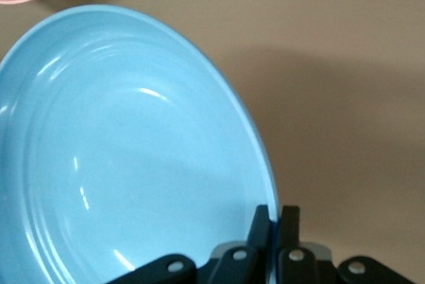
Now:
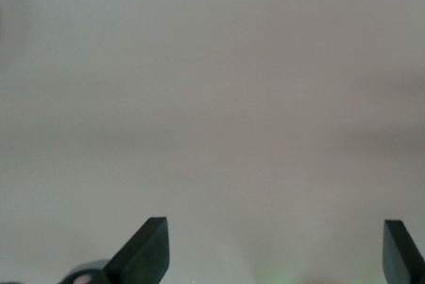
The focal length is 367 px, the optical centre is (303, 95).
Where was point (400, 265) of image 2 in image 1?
on the gripper
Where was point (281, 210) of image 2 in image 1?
out of view
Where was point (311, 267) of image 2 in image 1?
out of view
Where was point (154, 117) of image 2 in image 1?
hidden
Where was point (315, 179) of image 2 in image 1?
out of view
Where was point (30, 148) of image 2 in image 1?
out of view
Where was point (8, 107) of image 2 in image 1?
out of view
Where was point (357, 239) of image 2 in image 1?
out of view
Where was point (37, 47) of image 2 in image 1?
out of view
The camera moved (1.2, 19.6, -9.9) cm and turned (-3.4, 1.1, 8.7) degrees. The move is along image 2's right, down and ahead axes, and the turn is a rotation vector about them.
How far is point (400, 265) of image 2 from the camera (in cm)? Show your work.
Same point in image 1: it moves with the camera, so can't triangulate
Depth by eye ≈ 12.0 cm
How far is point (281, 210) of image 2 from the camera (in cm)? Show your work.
Same point in image 1: out of view, so can't triangulate
Depth by eye ≈ 61.9 cm
